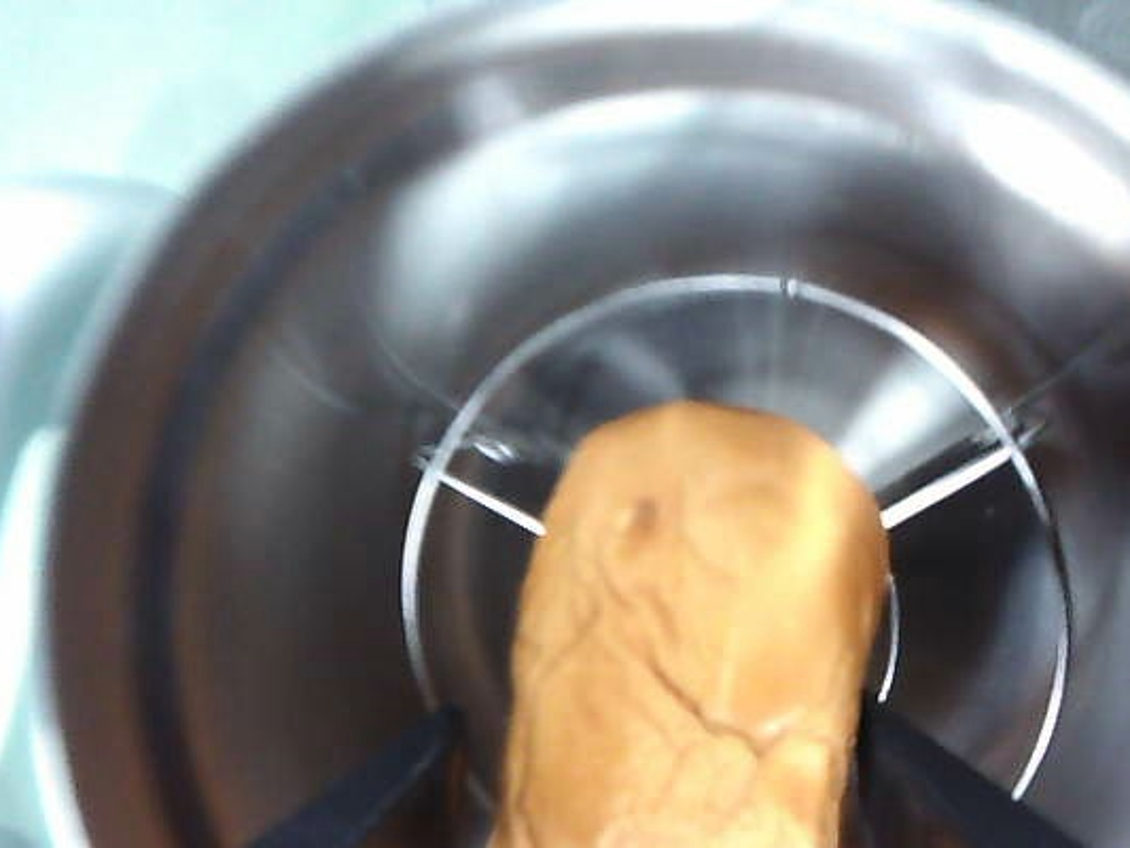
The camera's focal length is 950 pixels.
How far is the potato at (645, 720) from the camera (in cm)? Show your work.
True span ~ 4.1 cm
Edges: (511, 697), (854, 756)
Span in the image = sqrt((854 - 511)**2 + (756 - 697)**2) = 348 px
Depth = focal length * true span / span in the image = 950 * 4.1 / 348 = 11.2 cm
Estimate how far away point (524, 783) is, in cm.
11.0
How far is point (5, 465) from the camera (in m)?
0.155
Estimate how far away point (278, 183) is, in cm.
13.5
